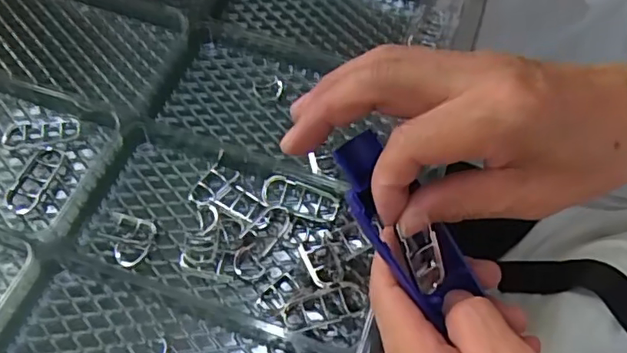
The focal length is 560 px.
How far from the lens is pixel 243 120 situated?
1.378 ft

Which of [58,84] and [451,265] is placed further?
[58,84]

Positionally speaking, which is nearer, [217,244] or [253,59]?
[217,244]

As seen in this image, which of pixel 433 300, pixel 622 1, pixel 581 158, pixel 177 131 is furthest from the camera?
pixel 622 1

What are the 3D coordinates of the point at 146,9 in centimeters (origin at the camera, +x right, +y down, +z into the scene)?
(-13.9, -13.9, 46.7)

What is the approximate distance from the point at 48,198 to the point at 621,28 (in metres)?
0.70

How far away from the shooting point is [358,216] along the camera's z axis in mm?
267

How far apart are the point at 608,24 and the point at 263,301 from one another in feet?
1.99

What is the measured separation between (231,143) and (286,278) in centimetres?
11.1

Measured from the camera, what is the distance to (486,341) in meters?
0.24

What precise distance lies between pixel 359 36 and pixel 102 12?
21.6 cm

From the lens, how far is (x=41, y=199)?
0.38 meters

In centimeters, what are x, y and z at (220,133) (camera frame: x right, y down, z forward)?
(-6.9, -3.2, 41.4)

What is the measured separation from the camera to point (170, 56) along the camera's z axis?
44.9 cm

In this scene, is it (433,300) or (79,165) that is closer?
(433,300)

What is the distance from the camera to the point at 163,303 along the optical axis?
342 millimetres

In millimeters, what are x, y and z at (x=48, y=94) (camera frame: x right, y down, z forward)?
(-196, -60, 414)

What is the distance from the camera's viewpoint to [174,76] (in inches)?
17.36

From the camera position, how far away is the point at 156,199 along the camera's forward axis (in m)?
0.38

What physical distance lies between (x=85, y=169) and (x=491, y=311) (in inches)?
11.20

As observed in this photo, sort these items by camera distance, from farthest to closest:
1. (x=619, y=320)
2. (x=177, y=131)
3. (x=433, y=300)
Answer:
(x=177, y=131)
(x=619, y=320)
(x=433, y=300)

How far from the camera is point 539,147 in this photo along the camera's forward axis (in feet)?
0.77

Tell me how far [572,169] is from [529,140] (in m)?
0.03
